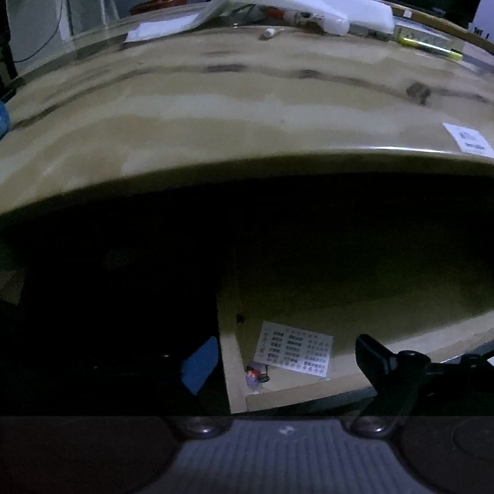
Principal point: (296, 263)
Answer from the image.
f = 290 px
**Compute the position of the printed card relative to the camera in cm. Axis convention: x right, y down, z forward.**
[0.6, 9.5, 34.2]

